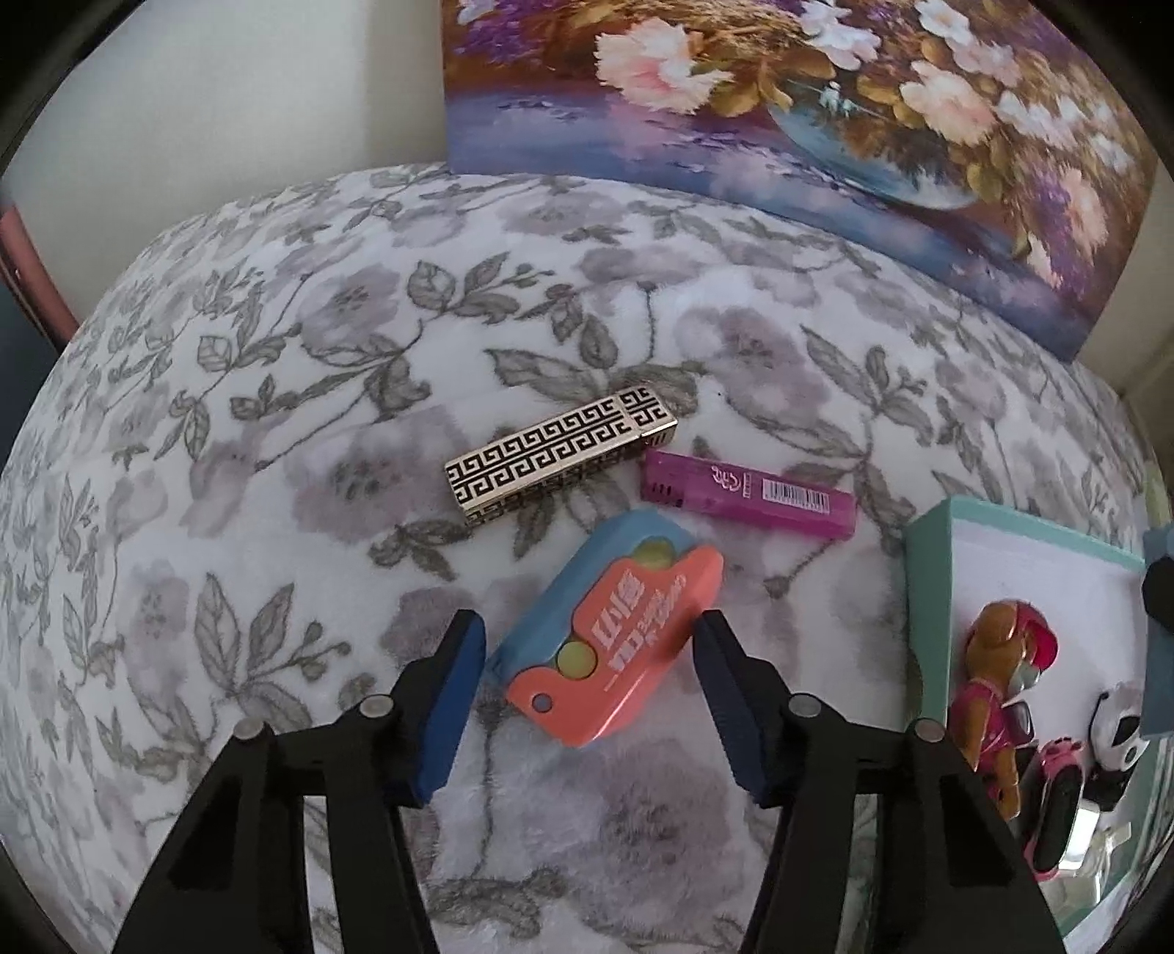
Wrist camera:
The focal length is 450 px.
Work out whether the coral-and-blue toy cutter seen at [610, 639] or the floral blanket seen at [294, 441] is the more distant one. the floral blanket
Estimate depth: the gold-and-black patterned lighter seen at [562, 459]. [inches] 5.8 in
Teleop here, how wide is the coral-and-blue toy cutter seen at [610, 639] so I can set the jaws? [inches] 1.6 in
How long is the gold-and-black patterned lighter seen at [562, 459] in reality? [inches] 3.1 in
the depth at the magenta lighter seen at [749, 500]? [inches] 5.8 in
